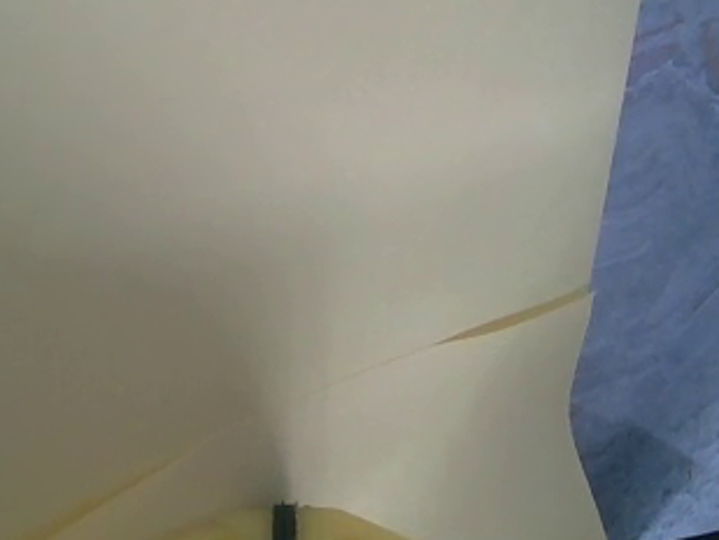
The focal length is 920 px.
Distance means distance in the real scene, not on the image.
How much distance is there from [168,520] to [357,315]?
0.090 ft

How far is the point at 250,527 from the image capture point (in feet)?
0.279

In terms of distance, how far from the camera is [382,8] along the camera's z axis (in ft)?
0.274

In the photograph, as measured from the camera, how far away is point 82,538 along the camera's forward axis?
77 mm

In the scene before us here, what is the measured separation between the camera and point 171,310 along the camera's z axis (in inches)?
3.00

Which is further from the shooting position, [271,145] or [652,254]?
[652,254]

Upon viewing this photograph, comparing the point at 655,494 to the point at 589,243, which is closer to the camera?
the point at 589,243

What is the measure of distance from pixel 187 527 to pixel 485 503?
2.13 inches

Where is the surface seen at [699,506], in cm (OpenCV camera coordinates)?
(6.9, 4.8, 19.7)

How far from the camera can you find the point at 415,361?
4.12 inches

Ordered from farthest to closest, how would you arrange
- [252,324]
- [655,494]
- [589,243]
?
[655,494] > [589,243] > [252,324]

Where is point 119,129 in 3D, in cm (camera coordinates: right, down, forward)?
(-1.8, -1.1, 6.7)

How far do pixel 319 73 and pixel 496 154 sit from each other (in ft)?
0.101

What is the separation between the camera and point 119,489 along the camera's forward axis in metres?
0.078

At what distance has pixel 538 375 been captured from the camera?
0.127m

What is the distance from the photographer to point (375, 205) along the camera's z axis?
0.091 metres

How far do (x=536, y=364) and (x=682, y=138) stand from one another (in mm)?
41

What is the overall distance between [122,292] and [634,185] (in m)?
0.083

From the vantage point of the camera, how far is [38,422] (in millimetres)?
70

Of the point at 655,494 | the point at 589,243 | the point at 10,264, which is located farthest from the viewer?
the point at 655,494

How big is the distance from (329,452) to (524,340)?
0.116 feet

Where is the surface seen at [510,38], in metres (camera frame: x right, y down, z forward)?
(0.016, -0.025, 0.099)

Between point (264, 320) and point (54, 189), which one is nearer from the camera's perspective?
point (54, 189)
